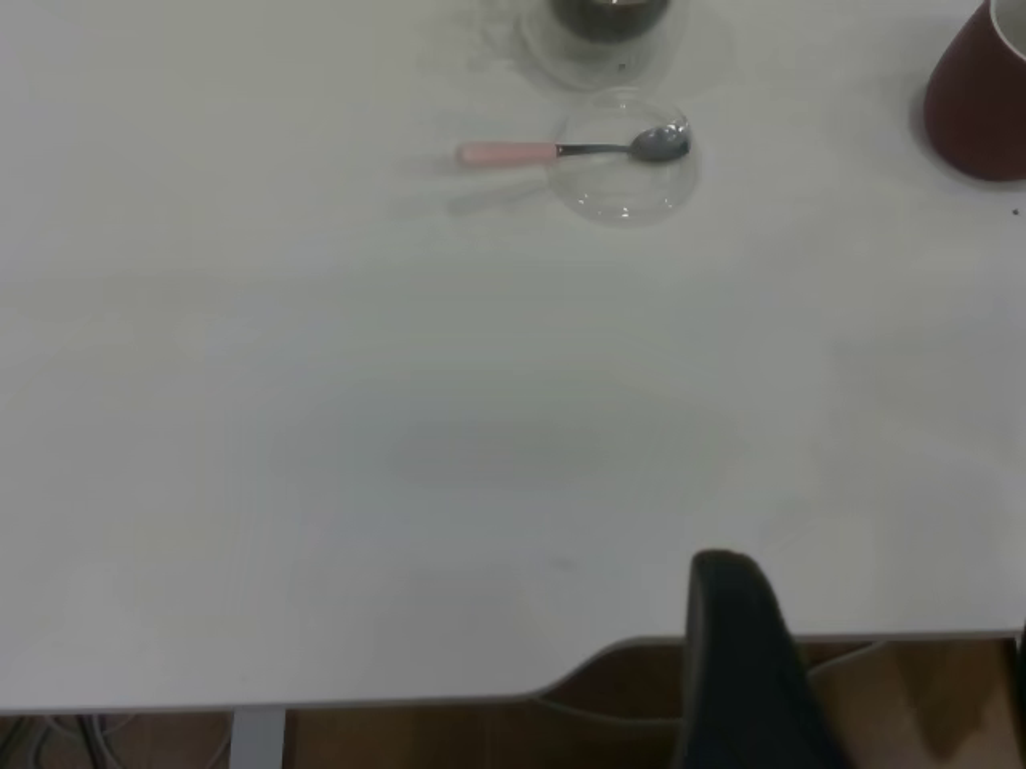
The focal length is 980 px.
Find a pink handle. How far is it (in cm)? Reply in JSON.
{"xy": [478, 152], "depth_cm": 57.5}
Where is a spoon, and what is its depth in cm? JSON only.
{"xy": [667, 143], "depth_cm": 57.9}
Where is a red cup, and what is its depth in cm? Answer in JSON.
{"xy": [973, 108], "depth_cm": 54.4}
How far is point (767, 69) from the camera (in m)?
0.612
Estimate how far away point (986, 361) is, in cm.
53.5
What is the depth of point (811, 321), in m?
0.541
